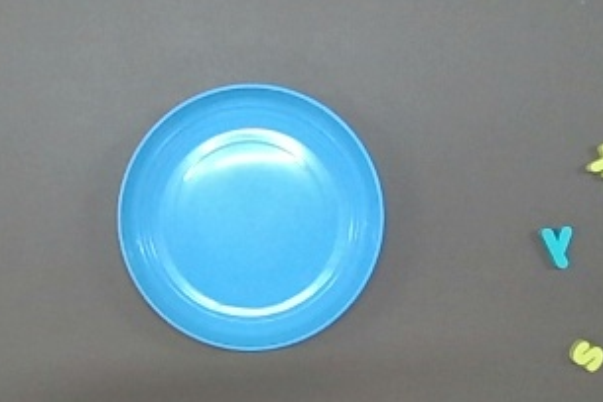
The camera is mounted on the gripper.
Prompt: Let's figure out how wide the blue plate at x=251, y=209 is.
Response: Measured across, the blue plate at x=251, y=209 comes to 19.6 cm.

Prompt: How far into the scene is the blue plate at x=251, y=209, counting from the camera?
Response: Measured from the camera, the blue plate at x=251, y=209 is 58.3 cm away.

